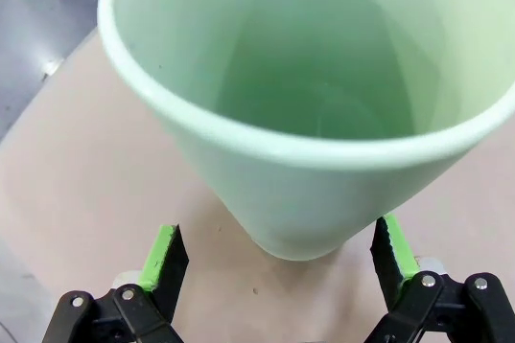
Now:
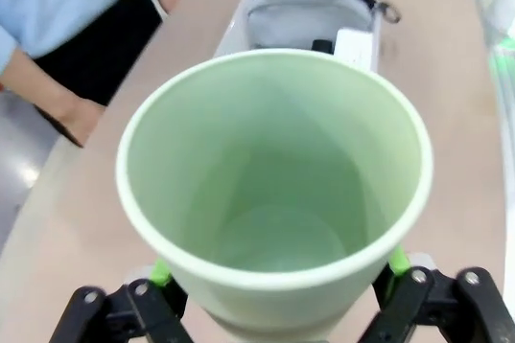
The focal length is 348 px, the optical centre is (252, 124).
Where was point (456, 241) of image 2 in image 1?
out of view
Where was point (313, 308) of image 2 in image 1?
on the gripper
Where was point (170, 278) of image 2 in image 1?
on the gripper
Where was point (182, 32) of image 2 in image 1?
out of view
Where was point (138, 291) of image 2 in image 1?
on the gripper
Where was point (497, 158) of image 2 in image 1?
out of view
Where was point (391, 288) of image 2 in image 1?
on the gripper
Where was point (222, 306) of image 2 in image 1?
on the gripper
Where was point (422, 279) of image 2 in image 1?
on the gripper
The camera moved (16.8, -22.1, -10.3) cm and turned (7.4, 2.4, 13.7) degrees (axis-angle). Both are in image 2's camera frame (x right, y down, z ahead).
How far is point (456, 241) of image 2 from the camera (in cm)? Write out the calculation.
Same point in image 1: out of view, so can't triangulate
Estimated depth ≈ 33.1 cm
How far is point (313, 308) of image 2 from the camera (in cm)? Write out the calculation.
Same point in image 1: it moves with the camera, so can't triangulate
Estimated depth ≈ 7.4 cm
